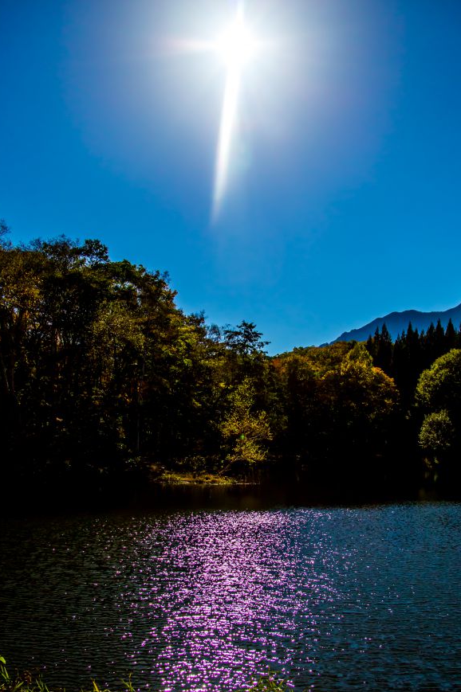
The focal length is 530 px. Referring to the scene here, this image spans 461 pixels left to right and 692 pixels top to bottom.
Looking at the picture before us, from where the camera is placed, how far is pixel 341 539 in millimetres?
31840

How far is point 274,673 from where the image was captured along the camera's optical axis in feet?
43.7

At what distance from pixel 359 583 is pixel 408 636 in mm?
6222

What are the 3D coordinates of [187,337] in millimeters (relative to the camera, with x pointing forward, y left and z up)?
(68701, 5505, 1030)

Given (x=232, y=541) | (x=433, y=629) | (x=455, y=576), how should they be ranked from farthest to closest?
(x=232, y=541), (x=455, y=576), (x=433, y=629)

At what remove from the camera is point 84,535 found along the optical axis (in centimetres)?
3158

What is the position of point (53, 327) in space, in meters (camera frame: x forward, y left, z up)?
(55.22, 18.29, 1.80)

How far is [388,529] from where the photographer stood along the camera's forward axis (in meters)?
35.2

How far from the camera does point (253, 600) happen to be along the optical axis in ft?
65.4

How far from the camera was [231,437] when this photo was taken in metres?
71.9

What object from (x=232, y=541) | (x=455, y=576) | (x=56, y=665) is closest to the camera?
(x=56, y=665)

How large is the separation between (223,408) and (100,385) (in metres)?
20.1

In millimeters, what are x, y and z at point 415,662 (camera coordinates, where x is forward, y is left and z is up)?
(14016, -5091, -8746)

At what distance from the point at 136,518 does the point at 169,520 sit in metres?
2.44

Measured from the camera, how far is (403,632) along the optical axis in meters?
16.2

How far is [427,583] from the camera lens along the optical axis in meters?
21.9

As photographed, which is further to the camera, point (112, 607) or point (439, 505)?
point (439, 505)

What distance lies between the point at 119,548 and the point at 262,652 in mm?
15565

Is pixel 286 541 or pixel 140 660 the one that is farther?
pixel 286 541

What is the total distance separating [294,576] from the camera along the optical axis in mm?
23274

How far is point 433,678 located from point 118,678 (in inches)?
315

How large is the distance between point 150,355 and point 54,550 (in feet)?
119

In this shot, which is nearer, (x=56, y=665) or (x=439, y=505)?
(x=56, y=665)
